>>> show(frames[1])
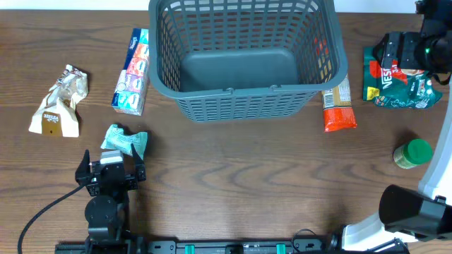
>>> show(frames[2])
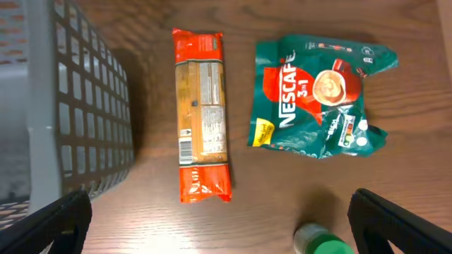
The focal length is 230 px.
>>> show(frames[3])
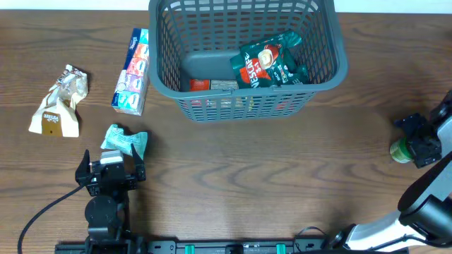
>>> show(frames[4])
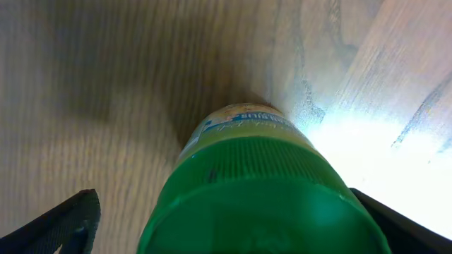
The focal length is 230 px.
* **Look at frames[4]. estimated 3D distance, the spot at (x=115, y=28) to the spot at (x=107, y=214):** 11.9 cm
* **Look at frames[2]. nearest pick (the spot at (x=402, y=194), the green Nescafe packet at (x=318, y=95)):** the green Nescafe packet at (x=318, y=95)
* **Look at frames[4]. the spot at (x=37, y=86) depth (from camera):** 13.2 cm
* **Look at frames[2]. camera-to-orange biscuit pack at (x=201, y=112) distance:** 39.2 cm
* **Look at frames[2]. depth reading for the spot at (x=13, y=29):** 31.2 cm
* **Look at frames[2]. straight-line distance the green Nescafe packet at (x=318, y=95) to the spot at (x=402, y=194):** 25.5 cm
